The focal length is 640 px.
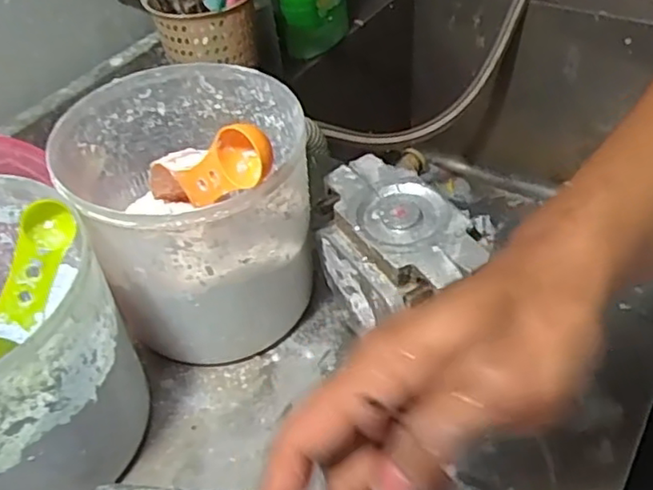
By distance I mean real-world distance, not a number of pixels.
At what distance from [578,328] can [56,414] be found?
25.7cm

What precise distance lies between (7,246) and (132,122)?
0.122 m

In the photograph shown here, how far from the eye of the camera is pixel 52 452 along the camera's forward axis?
34.1 cm

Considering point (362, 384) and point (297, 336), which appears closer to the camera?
point (362, 384)

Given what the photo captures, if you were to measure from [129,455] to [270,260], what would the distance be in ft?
0.494

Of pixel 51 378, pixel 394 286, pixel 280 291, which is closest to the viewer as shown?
pixel 51 378

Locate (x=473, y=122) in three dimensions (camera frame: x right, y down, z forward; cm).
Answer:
(22.6, -18.9, 98.2)

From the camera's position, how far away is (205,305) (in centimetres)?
40.8

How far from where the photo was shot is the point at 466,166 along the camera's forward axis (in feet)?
3.406

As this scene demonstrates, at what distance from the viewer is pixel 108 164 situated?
0.462 meters

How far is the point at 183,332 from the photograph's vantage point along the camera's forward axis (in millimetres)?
429

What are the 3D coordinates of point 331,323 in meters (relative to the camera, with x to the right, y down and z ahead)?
(0.004, 0.060, 0.485)

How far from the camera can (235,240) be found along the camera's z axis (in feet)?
1.234

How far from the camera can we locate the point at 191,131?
0.492 m

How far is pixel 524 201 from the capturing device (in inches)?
38.74

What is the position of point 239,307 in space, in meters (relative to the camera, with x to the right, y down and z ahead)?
(-0.057, 0.041, 0.421)

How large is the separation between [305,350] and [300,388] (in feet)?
0.109

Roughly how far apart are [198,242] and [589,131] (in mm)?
715

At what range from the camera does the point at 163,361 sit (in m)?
0.467

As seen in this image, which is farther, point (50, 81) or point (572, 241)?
point (50, 81)

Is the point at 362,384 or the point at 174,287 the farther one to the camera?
the point at 174,287

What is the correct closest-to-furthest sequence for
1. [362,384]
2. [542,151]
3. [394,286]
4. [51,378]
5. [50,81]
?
[362,384] → [51,378] → [394,286] → [50,81] → [542,151]

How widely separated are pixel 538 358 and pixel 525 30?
721mm
